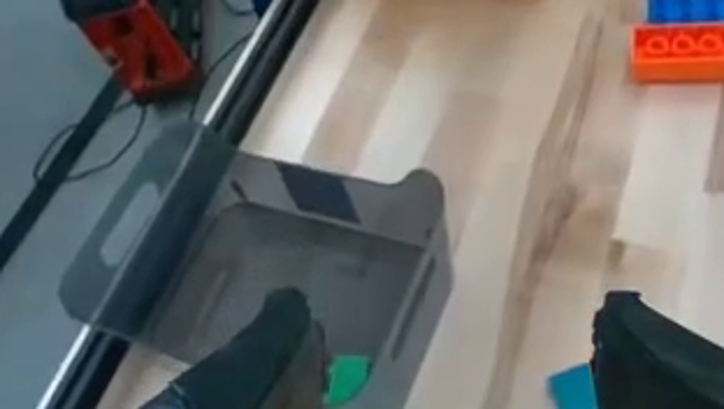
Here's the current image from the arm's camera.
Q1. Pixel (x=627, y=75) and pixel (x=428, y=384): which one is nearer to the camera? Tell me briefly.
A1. Closer: pixel (x=428, y=384)

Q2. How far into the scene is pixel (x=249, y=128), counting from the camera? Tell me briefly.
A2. About 56.6 cm.

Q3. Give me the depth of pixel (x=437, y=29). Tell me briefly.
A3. About 56.9 cm.

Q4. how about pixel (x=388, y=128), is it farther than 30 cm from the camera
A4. yes

